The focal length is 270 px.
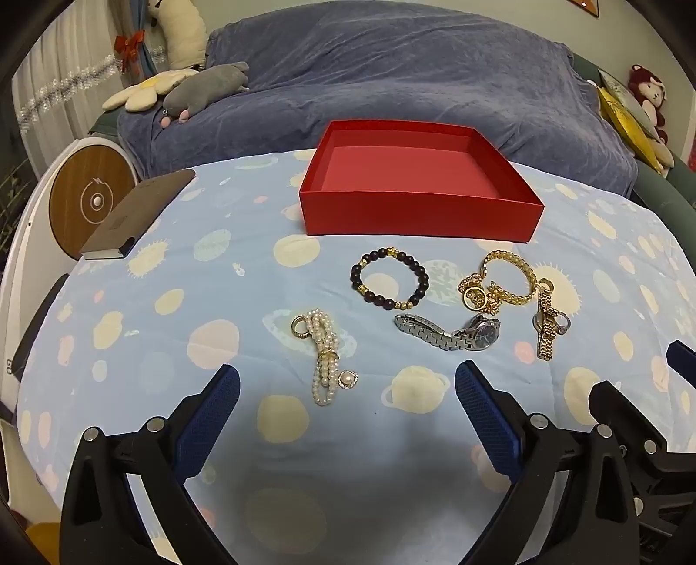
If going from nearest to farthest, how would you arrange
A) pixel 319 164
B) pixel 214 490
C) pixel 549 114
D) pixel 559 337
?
pixel 214 490
pixel 559 337
pixel 319 164
pixel 549 114

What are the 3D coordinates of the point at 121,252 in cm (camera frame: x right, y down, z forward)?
(-30.9, -5.4, 26.5)

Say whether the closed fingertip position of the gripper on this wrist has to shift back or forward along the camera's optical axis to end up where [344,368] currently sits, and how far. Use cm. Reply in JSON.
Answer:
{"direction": "forward", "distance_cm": 4.4}

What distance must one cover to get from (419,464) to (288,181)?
0.350m

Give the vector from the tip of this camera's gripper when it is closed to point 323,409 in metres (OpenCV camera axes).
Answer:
(-0.016, 0.038, 0.027)

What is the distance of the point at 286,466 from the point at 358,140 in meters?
0.439

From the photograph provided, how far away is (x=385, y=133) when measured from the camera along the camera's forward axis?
0.378 meters

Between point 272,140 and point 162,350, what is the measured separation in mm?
797

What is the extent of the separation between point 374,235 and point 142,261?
0.281 metres

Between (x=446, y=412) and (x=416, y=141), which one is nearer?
(x=446, y=412)

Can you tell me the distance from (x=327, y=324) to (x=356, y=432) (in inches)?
3.13

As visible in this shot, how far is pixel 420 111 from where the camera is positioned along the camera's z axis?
667mm

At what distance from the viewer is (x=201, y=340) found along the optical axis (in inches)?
7.51

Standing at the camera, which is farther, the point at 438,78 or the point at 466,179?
the point at 438,78

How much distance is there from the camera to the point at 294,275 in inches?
9.02

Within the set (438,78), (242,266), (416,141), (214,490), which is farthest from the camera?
(438,78)

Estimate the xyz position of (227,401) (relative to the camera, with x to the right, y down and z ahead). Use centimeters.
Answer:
(-4.9, 4.4, 9.3)

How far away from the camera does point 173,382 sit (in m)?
0.168

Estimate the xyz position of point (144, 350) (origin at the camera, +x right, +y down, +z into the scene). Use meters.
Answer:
(-0.182, 0.052, 0.184)

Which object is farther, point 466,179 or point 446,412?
point 466,179

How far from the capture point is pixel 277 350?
0.606ft

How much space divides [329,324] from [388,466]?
4.21 inches

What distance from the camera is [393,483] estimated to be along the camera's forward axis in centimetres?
12.5

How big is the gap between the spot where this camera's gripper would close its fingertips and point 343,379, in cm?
4.4

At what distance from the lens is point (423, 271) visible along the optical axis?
0.718ft

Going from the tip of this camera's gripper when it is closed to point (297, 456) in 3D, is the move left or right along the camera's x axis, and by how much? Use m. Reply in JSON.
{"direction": "left", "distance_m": 0.031}

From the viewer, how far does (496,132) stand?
2.153 feet
